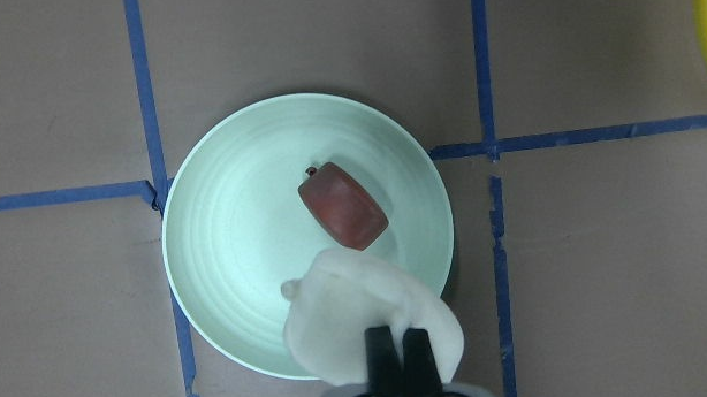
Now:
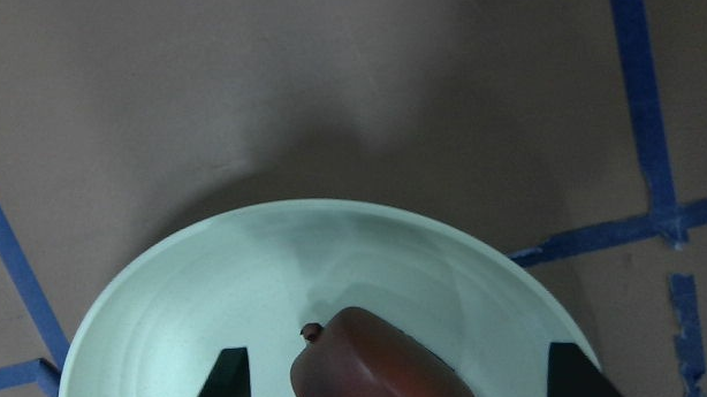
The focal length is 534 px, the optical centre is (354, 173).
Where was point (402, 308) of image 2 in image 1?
[357, 173]
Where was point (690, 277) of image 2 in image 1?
[499, 179]
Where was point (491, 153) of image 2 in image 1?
[412, 99]
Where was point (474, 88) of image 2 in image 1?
[408, 66]
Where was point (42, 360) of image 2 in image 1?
[146, 181]
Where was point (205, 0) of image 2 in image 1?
[289, 1]
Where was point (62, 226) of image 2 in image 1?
[183, 102]
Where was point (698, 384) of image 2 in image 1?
[500, 240]
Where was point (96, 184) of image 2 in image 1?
[208, 82]
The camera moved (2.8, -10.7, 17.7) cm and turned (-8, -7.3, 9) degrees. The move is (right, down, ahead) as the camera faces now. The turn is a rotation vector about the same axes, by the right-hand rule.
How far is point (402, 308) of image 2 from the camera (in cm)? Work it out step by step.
Same point in image 1: (357, 173)
Lens distortion: small
With the camera's turn undone = (357, 173) rotated by (8, 7.3, -9) degrees = (420, 92)
Shift in y = 92 - 308 = -216 px
Pixels from centre = 92 - 173 = -81 px
Depth = (focal length * move down - pixels from centre * move ahead) / shift = (534 * (-10.7) - (-81) * 17.7) / (-216) = (-5713.8 - (-1433.7)) / (-216) = -4280.1 / (-216) = 19.8 cm
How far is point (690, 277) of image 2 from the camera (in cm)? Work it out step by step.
Same point in image 1: (499, 179)
Lens distortion: small
With the camera's turn undone = (499, 179) rotated by (8, 7.3, -9) degrees = (570, 73)
Shift in y = 73 - 277 = -204 px
Pixels from centre = 73 - 173 = -100 px
Depth = (focal length * move down - pixels from centre * move ahead) / shift = (534 * (-10.7) - (-100) * 17.7) / (-204) = (-5713.8 - (-1770)) / (-204) = -3943.8 / (-204) = 19.3 cm
